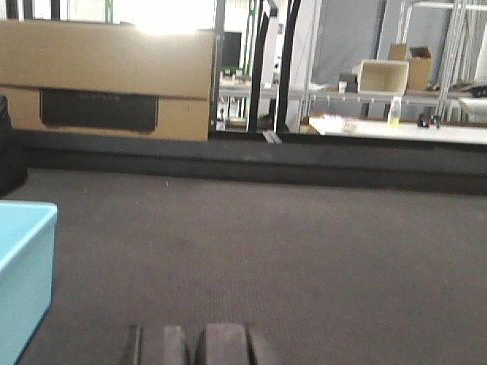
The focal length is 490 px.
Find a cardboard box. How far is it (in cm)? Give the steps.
Position in the image: (100, 79)
Edges: (93, 133), (100, 24)
Size in the image = √((100 - 93)² + (133 - 24)²) = 109 px
Physical size ≈ 22.2 cm
Depth = focal length · physical size / size in the image = 490 · 22.2 / 109 = 99.8 cm
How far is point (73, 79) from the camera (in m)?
1.039
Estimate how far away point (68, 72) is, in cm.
103.5
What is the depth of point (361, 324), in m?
0.492
